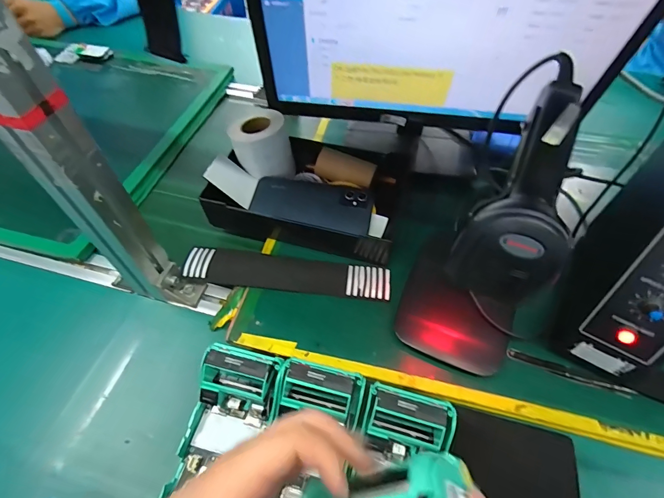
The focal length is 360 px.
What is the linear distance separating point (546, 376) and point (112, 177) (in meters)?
0.47

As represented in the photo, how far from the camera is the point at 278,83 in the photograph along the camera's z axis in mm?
507

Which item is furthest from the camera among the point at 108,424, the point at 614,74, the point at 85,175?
the point at 614,74

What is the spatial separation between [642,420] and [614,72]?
0.38 m

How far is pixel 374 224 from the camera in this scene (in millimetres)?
466

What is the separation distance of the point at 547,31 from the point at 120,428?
61.4cm

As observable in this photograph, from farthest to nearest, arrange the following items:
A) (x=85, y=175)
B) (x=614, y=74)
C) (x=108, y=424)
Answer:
1. (x=614, y=74)
2. (x=108, y=424)
3. (x=85, y=175)

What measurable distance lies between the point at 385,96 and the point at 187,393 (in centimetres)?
45.0

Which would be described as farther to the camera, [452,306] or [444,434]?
[452,306]

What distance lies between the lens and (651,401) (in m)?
0.35

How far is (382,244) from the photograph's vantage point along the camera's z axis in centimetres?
46.5

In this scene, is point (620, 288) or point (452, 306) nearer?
point (620, 288)

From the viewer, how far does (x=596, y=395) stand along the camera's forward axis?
368mm

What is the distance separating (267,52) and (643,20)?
1.368 ft

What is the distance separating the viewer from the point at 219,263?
45.8 centimetres

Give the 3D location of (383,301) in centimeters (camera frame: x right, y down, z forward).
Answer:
(6.1, 6.3, 43.0)

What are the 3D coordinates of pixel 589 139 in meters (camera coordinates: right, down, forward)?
(0.430, -0.183, 0.602)

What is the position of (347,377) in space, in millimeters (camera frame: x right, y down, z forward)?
(14, 116, 325)

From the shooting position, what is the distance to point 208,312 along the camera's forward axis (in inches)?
17.51

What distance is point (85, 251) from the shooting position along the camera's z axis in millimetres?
486

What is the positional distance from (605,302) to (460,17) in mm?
331

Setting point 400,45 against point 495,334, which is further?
point 400,45

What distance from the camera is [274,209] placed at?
488 mm
